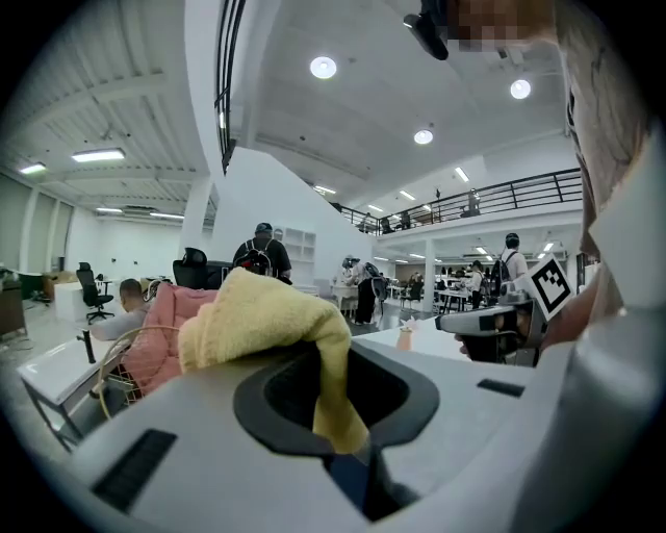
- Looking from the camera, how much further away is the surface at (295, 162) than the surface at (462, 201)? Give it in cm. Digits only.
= 237
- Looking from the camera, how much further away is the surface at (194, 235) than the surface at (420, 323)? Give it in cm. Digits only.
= 74
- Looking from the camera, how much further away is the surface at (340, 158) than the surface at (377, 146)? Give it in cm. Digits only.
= 109
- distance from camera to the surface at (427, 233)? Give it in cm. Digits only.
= 507
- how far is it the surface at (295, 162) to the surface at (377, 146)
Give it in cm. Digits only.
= 379
